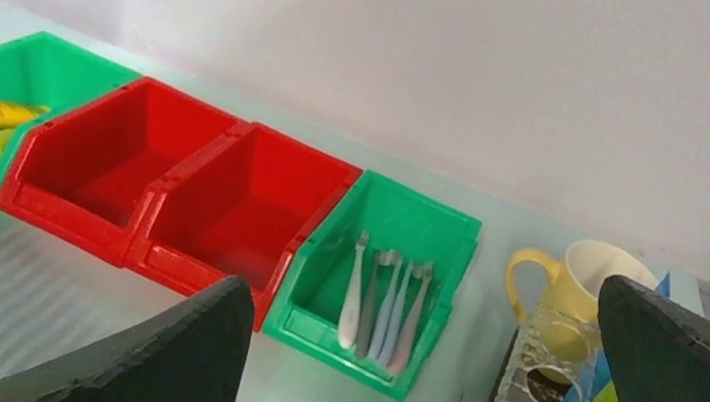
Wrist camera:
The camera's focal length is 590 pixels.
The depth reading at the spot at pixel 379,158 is 74.2 centimeters.
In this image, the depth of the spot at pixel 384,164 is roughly 73.8 centimeters.
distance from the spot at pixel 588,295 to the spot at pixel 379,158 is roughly 38.5 centimeters
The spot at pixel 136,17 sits 79.9 centimeters from the camera.
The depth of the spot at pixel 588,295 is 40.1 centimeters.
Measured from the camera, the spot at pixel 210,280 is 45.8 centimeters away.
